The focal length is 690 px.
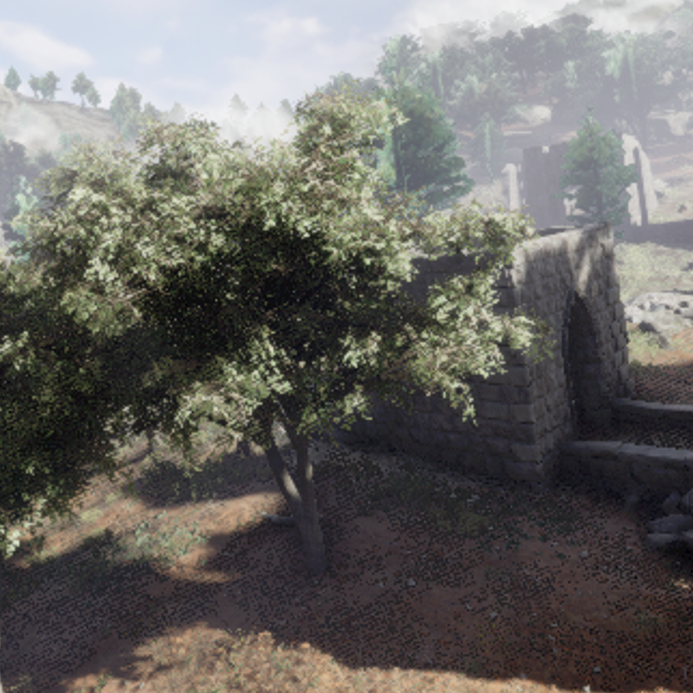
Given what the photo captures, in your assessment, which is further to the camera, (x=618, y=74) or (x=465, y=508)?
(x=618, y=74)

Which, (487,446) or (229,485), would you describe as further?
(229,485)

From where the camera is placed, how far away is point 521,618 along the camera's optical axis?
11.6 metres

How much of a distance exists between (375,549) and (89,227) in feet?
25.7

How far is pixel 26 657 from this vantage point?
12.7 metres

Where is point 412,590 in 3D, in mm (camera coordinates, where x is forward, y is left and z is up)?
(12310, -958, -3964)

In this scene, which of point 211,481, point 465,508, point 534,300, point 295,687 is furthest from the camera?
point 211,481

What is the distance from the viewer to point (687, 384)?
21.6 m

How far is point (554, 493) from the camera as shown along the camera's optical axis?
15749mm

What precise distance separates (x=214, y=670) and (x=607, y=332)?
13.0m

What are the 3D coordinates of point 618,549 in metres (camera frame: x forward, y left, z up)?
(13.67, -4.65, -3.48)

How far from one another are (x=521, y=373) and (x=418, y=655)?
6597 mm

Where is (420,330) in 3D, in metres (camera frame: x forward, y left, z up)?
(11.02, -1.06, 0.30)

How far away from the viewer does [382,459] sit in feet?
57.4

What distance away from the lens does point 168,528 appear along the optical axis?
15.9 m

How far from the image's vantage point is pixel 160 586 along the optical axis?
13.7 meters

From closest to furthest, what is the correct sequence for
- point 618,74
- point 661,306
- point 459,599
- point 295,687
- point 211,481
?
point 295,687, point 459,599, point 211,481, point 661,306, point 618,74

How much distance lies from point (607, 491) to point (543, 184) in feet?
117

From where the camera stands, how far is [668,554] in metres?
13.9

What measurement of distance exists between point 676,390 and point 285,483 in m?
13.0

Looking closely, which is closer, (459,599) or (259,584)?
(459,599)

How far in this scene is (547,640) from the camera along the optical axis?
11.2 m

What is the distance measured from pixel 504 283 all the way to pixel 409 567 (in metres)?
6.11
